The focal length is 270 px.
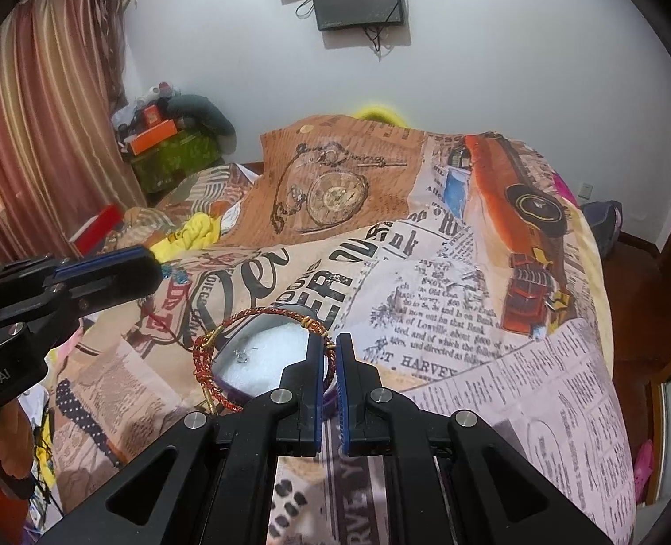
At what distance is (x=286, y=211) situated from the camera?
0.55 meters

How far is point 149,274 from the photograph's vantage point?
9.6 cm

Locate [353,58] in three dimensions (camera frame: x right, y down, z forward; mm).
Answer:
(98, -1025, 1014)

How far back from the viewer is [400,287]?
27.4 centimetres

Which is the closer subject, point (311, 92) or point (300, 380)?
point (300, 380)

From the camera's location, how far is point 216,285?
31.1 centimetres

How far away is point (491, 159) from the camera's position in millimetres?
540

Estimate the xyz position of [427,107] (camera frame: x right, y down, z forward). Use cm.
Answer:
(45.1, -79.2, 109.1)

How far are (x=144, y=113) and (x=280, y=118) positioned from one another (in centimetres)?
79.1

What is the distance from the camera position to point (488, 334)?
0.716 feet

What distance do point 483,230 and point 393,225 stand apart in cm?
18.5

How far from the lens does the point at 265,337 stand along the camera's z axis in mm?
228

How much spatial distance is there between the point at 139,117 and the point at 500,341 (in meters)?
1.78

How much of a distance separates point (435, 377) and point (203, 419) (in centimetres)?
18.5

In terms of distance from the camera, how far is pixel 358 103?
46.76 inches

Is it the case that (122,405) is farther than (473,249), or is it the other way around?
(473,249)

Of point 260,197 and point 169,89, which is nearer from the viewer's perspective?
point 260,197

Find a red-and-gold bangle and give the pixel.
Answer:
(262, 359)
